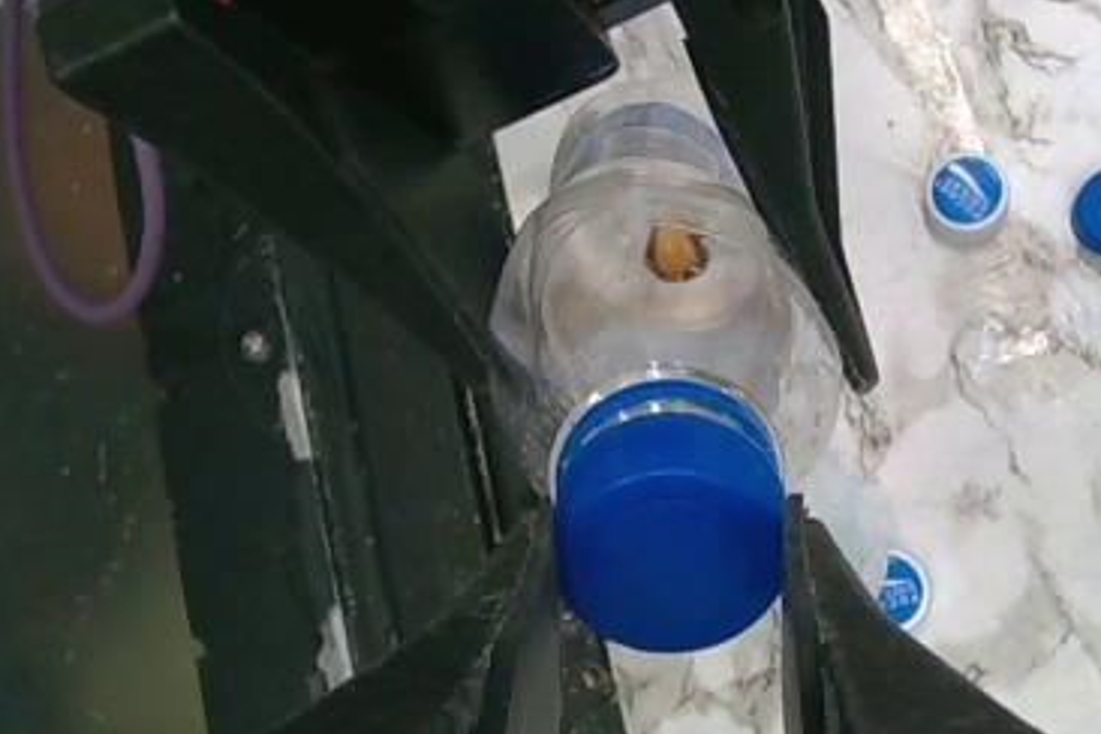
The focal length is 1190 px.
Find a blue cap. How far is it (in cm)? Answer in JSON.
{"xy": [669, 491], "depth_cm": 14.0}
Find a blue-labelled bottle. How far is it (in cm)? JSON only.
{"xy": [669, 380], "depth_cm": 15.7}
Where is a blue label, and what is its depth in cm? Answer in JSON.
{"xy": [970, 185], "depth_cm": 41.3}
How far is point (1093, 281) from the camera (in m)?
0.416
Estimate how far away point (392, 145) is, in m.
0.204
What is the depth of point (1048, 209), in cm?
42.3
